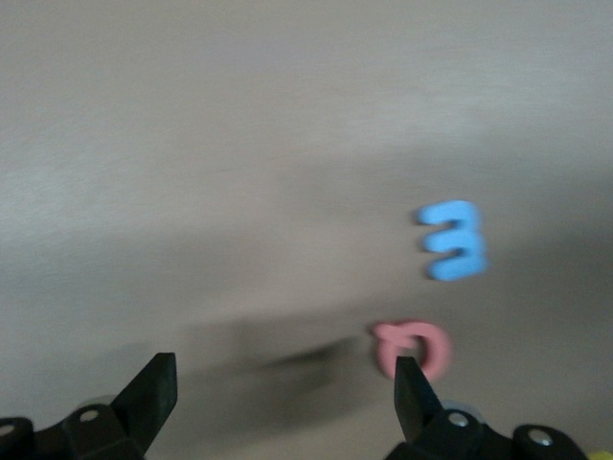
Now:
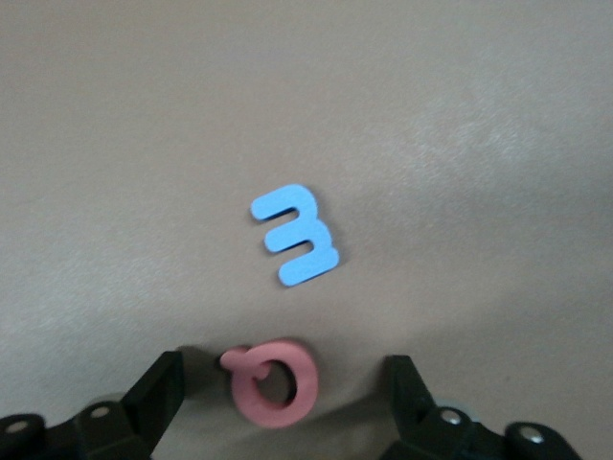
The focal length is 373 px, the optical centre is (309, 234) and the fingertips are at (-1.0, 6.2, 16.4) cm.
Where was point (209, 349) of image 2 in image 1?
[365, 319]
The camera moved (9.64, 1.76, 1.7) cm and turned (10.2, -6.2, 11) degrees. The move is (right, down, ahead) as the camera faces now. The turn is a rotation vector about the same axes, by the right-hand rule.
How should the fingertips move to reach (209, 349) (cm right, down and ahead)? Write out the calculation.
In image 1: (365, 319)
Lens distortion: small
Corrected for the turn = (365, 319) rotated by (-10.2, 6.2, -11) degrees = (435, 378)
Parallax in x = 435 - 209 = 226 px
Pixels from centre = 435 - 309 = 126 px
Depth = (focal length × move right - pixels from centre × move ahead) / parallax = (373 × 9.64 - 126 × 1.7) / 226 = (3595.72 - 214.2) / 226 = 3381.52 / 226 = 15.0 cm
Right of the camera = (x - centre x) × depth / focal length = (209 - 309) × 15.0 / 373 = -4.0 cm
Down from the camera = (y - centre y) × depth / focal length = (349 - 234) × 15.0 / 373 = 4.6 cm
Offset = (right, down, depth) - fingertips = (-4.0, 4.6, 15.0) - (-1.0, 6.2, 16.4) = (-3.0, -1.6, -1.4) cm
Is that point where the fingertips would close? maybe
